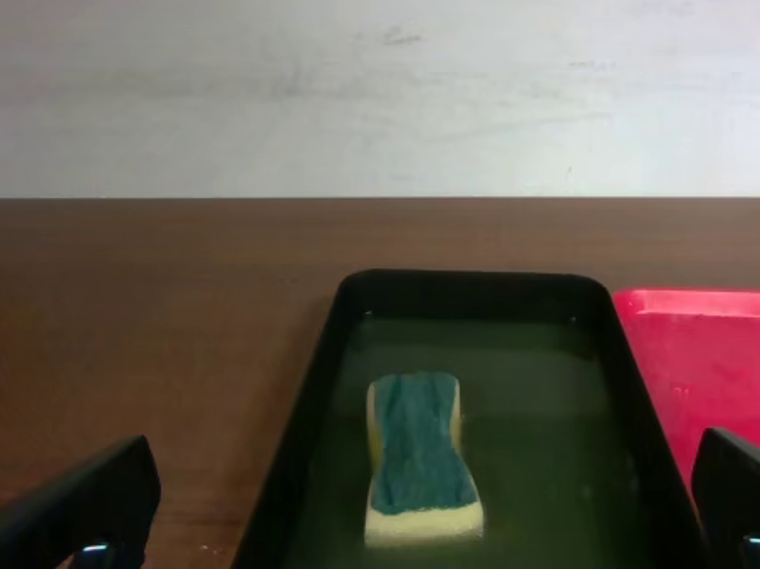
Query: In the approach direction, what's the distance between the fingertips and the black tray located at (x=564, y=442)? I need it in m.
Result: Around 0.164 meters forward.
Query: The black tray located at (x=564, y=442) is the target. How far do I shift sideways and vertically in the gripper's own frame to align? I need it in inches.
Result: Go 3.1 inches to the right and 6.0 inches down.
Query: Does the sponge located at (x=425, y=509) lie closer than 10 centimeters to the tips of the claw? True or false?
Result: false
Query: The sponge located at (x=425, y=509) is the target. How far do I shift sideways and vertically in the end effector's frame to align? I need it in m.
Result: To line the gripper up with the sponge located at (x=425, y=509) in its own frame, it should move 0.001 meters to the left and 0.131 meters down.
